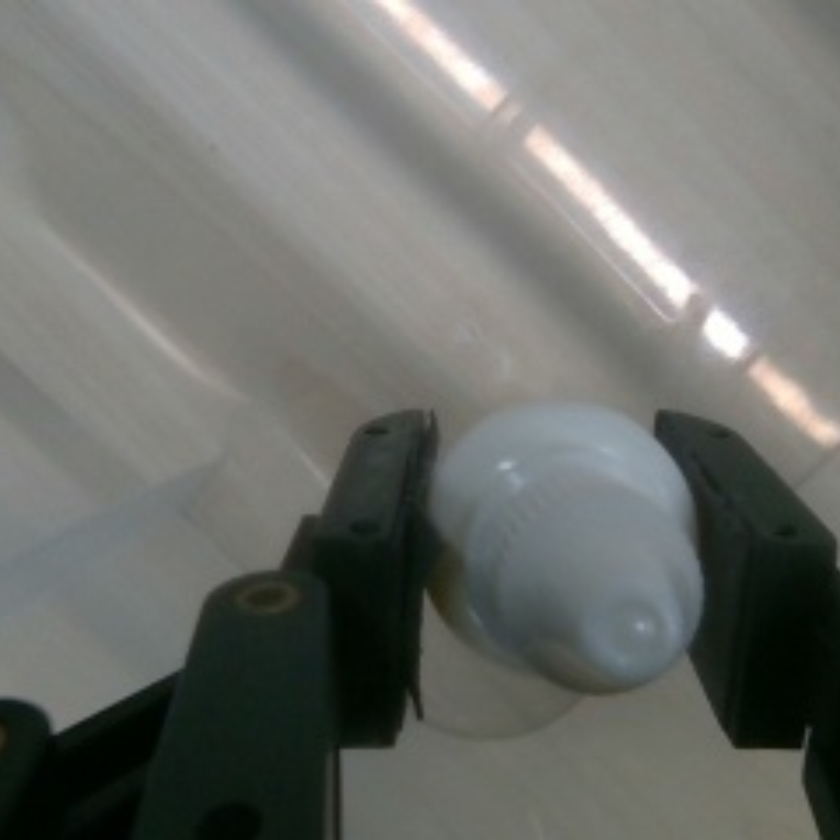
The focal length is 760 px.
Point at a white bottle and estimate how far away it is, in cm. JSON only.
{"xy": [565, 512], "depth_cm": 7.5}
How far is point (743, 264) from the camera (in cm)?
15.2
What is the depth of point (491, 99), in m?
0.147
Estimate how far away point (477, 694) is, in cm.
16.7
